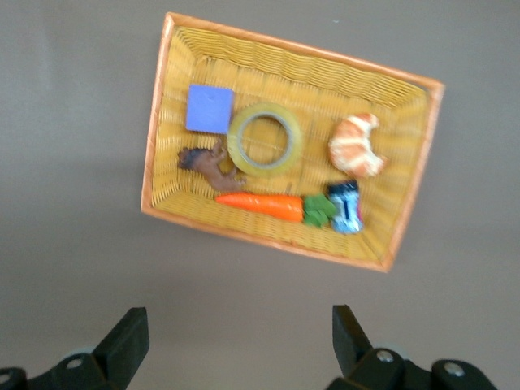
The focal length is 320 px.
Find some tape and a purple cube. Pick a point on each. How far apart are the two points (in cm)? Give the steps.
Tape: pixel (261, 110), depth: about 46.8 cm
Purple cube: pixel (210, 103), depth: about 43.3 cm
Gap in the image plane: about 7.1 cm
Depth gap = 46.8 - 43.3 = 3.5 cm
Total distance = sqrt(gap in the image plane^2 + depth gap^2) = sqrt(7.1^2 + 3.5^2) = 7.9 cm
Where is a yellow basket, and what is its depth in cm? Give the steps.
Pixel: (323, 85)
Edge pixels: (151, 112), (420, 178)
Size in the image = sqrt((420 - 151)^2 + (178 - 112)^2) = 277 px
Real size: about 39.0 cm
Depth = focal length * real size / size in the image = 320 * 39.0 / 277 = 45.1 cm
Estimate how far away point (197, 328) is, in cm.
55.0
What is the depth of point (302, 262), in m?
0.530
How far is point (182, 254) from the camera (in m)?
0.530
